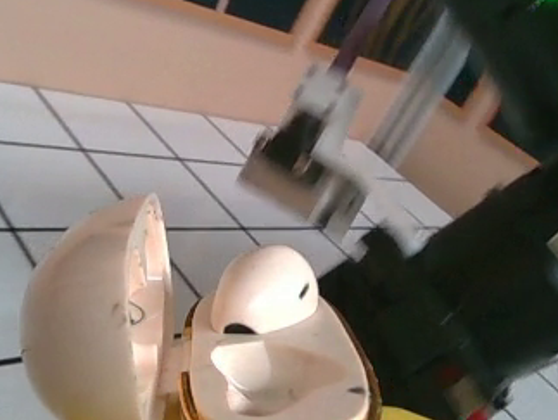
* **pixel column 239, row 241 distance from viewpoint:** 53.5 cm
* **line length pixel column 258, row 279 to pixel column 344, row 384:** 1.9 cm
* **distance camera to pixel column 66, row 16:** 56.4 cm
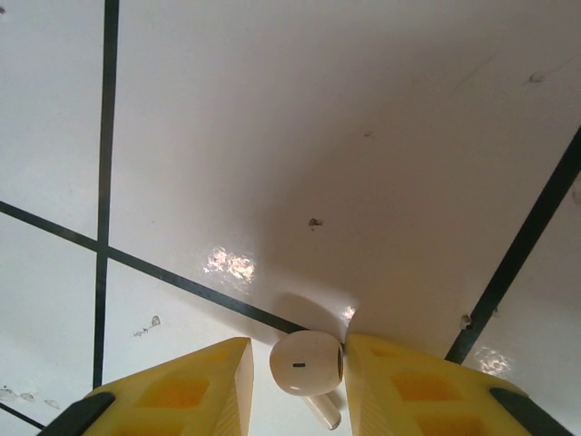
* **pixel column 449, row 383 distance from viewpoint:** 6.6 cm
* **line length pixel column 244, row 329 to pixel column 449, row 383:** 5.5 cm
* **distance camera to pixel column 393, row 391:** 6.2 cm
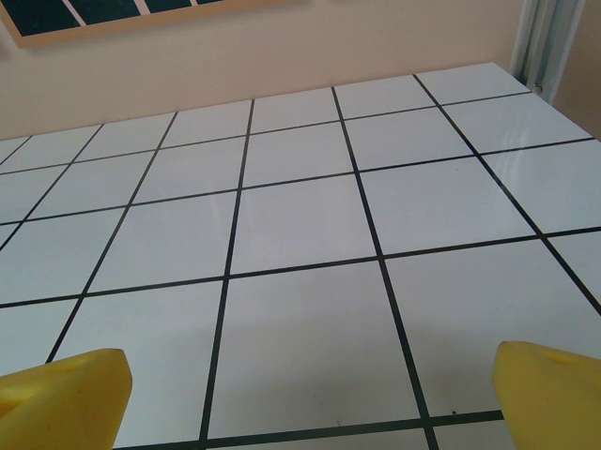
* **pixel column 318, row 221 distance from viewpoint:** 27.0 cm
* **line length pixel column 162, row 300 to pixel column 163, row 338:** 3.0 cm
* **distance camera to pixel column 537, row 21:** 40.8 cm
